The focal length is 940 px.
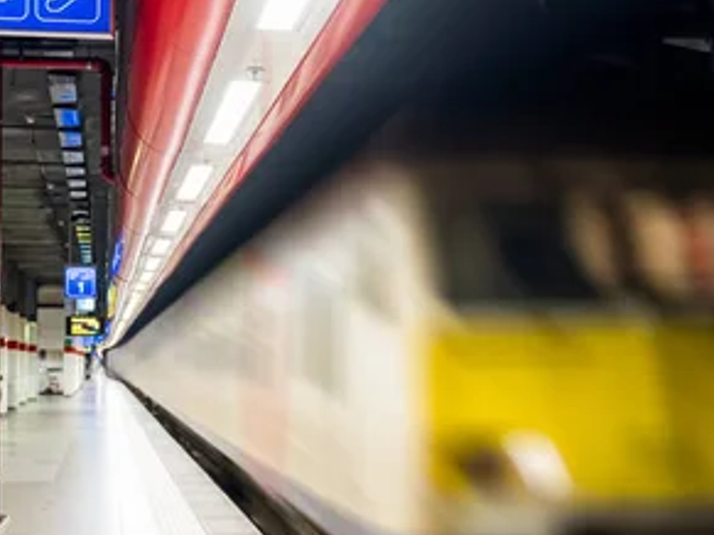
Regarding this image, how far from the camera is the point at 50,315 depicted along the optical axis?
32237 mm

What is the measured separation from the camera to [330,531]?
401 centimetres

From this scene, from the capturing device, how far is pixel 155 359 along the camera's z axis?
17291mm

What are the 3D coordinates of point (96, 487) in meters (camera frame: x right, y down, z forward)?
(-2.45, 2.07, 8.55)

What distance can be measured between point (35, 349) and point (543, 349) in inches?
1168

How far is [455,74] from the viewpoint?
343 cm

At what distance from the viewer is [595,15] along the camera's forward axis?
3.77 meters

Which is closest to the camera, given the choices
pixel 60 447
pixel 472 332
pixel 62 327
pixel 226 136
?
pixel 472 332

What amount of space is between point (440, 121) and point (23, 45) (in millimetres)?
2881

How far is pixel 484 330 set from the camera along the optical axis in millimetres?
2993

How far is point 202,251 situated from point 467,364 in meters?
5.18

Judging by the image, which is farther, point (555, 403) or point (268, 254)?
point (268, 254)

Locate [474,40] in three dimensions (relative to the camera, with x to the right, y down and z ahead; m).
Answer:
(0.39, -0.76, 3.34)

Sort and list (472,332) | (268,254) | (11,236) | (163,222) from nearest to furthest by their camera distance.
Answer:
(472,332) → (268,254) → (163,222) → (11,236)

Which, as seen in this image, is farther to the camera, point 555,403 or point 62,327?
point 62,327

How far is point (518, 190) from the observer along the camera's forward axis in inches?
126

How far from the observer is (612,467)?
3.03 metres

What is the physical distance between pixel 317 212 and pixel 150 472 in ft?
20.2

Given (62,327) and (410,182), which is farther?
(62,327)

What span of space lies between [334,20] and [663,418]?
1.61 meters

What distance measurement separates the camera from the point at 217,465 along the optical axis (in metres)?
10.1

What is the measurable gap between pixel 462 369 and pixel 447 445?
24 cm

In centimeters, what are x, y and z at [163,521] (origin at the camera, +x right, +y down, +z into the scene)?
(-143, 189, 676)
